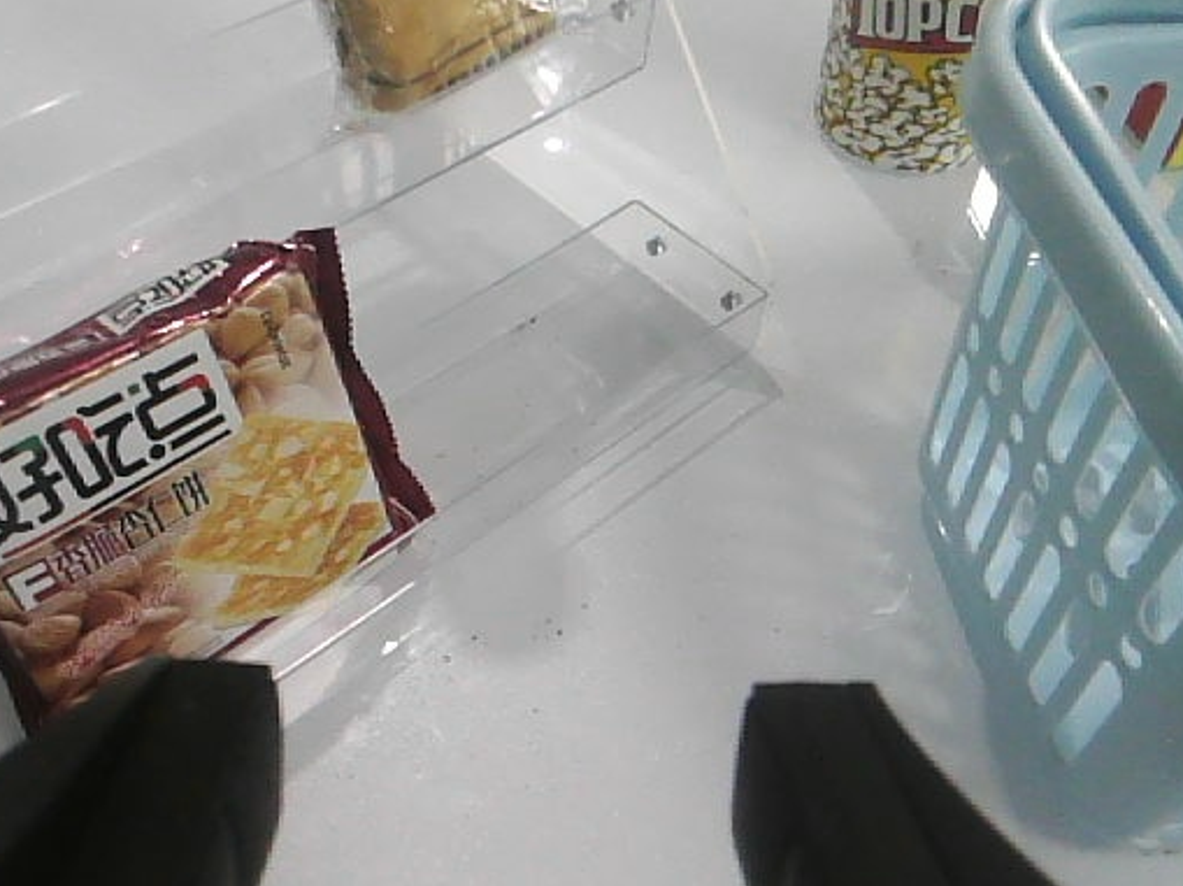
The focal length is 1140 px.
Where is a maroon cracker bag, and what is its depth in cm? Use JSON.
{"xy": [156, 480], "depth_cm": 32.4}
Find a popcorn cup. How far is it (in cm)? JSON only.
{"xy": [900, 43], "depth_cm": 50.8}
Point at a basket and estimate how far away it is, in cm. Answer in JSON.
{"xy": [1095, 445], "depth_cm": 29.7}
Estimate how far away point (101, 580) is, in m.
0.326
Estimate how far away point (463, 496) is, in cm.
43.7
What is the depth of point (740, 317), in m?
0.499
